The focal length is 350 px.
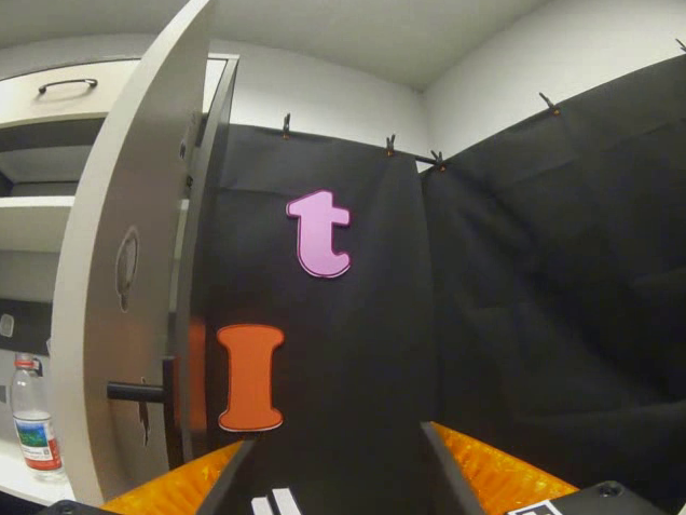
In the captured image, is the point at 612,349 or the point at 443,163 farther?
the point at 443,163

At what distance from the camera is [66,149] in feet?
1.458

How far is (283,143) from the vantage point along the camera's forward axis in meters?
1.080

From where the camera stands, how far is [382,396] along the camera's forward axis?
90.5 centimetres

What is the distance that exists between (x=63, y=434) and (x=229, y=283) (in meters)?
0.796

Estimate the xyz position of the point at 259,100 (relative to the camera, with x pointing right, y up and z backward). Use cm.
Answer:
(-42.3, 94.6, -161.1)

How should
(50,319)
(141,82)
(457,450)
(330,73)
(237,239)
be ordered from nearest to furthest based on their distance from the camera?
(457,450)
(141,82)
(50,319)
(237,239)
(330,73)

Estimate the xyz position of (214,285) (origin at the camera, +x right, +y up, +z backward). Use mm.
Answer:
(-333, -78, -843)

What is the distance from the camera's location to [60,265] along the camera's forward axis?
0.107 meters

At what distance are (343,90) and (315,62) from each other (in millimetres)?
329

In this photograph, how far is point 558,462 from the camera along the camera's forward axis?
566mm

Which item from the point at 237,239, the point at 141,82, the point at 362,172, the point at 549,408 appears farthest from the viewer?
the point at 362,172

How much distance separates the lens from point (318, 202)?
1.032m

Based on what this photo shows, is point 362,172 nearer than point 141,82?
No

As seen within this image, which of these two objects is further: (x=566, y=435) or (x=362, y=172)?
(x=362, y=172)

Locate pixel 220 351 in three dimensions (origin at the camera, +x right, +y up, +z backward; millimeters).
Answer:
(-308, -264, -797)

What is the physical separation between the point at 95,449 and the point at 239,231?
2.817ft

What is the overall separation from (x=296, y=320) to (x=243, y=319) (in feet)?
0.464

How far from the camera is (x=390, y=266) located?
41.09 inches

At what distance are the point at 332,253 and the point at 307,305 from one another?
0.187 m

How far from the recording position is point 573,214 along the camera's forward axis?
2.304ft

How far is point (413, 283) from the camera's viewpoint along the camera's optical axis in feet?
3.437

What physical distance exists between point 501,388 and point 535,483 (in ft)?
2.827
